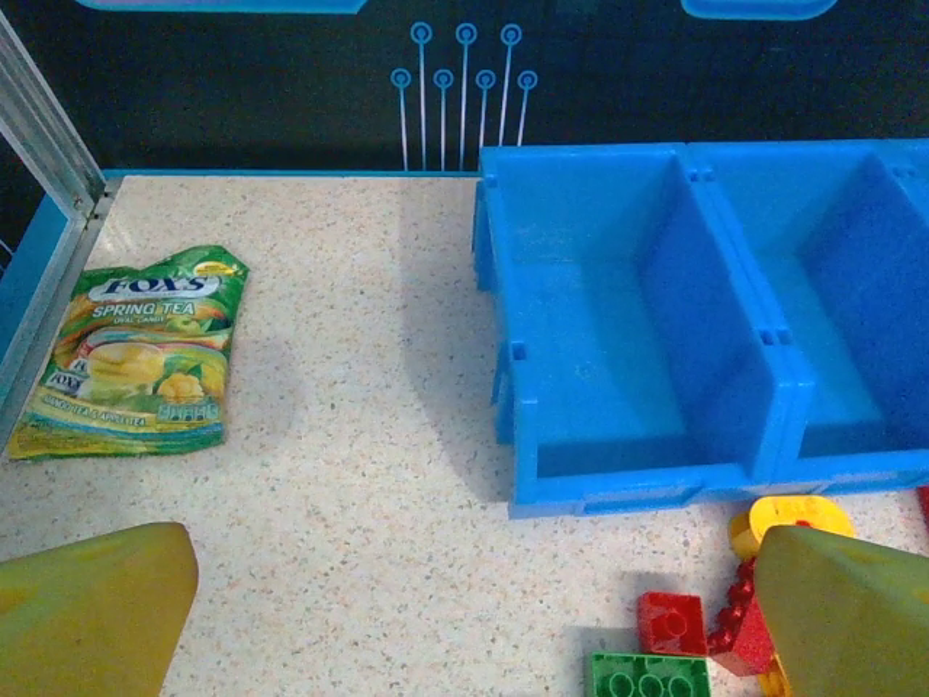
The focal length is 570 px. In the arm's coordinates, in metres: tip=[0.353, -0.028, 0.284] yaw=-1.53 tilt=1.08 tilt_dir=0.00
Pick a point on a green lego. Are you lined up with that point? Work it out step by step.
Green lego: at (649, 677)
Where the gripper would land if lowered vertically: (441, 682)
Error right in the picture: about 0.112 m
Error up in the picture: about 0.002 m
Picture right, in the arm's axes = (cos(yaw), sin(yaw)) = (cos(-1.53), sin(-1.53)) = (0.041, -0.999)
Picture up, in the arm's axes = (-sin(yaw), cos(yaw)) = (0.999, 0.041)
Move = error right * picture right + error up * picture up = 0.112 * (0.041, -0.999) + 0.002 * (0.999, 0.041) = (0.007, -0.112) m
New position = tip + move = (0.353, -0.028) + (0.007, -0.112) = (0.360, -0.140) m
Distance to move = sqrt(0.007^2 + (-0.112)^2) = 0.112 m
Lined up (within 0.02 m)? 0.112 >= 0.02, so no
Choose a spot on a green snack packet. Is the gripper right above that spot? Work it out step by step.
Green snack packet: at (138, 349)
Where the gripper would land if lowered vertically: (441, 682)
Error right in the picture: about -0.219 m
Error up in the picture: about 0.196 m
Picture right, in the arm's axes = (cos(yaw), sin(yaw)) = (cos(-1.53), sin(-1.53)) = (0.041, -0.999)
Picture up, in the arm's axes = (-sin(yaw), cos(yaw)) = (0.999, 0.041)
Move = error right * picture right + error up * picture up = -0.219 * (0.041, -0.999) + 0.196 * (0.999, 0.041) = (0.187, 0.227) m
New position = tip + move = (0.353, -0.028) + (0.187, 0.227) = (0.540, 0.199) m
Distance to move = sqrt(0.187^2 + 0.227^2) = 0.294 m
Lined up (within 0.02 m)? 0.294 >= 0.02, so no
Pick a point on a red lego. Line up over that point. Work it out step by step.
Red lego: at (672, 622)
Where the gripper would land if lowered vertically: (441, 682)
Error right in the picture: about 0.130 m
Error up in the picture: about 0.030 m
Picture right, in the arm's axes = (cos(yaw), sin(yaw)) = (cos(-1.53), sin(-1.53)) = (0.041, -0.999)
Picture up, in the arm's axes = (-sin(yaw), cos(yaw)) = (0.999, 0.041)
Move = error right * picture right + error up * picture up = 0.130 * (0.041, -0.999) + 0.030 * (0.999, 0.041) = (0.035, -0.129) m
New position = tip + move = (0.353, -0.028) + (0.035, -0.129) = (0.388, -0.157) m
Distance to move = sqrt(0.035^2 + (-0.129)^2) = 0.134 m
Lined up already (within 0.02 m)? 0.134 >= 0.02, so no
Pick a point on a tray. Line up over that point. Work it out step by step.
Tray: at (639, 334)
Where the gripper would land if lowered vertically: (441, 682)
Error right in the picture: about 0.149 m
Error up in the picture: about 0.240 m
Picture right, in the arm's axes = (cos(yaw), sin(yaw)) = (cos(-1.53), sin(-1.53)) = (0.041, -0.999)
Picture up, in the arm's axes = (-sin(yaw), cos(yaw)) = (0.999, 0.041)
Move = error right * picture right + error up * picture up = 0.149 * (0.041, -0.999) + 0.240 * (0.999, 0.041) = (0.246, -0.139) m
New position = tip + move = (0.353, -0.028) + (0.246, -0.139) = (0.599, -0.167) m
Distance to move = sqrt(0.246^2 + (-0.139)^2) = 0.283 m
Lined up already (within 0.02 m)? 0.283 >= 0.02, so no
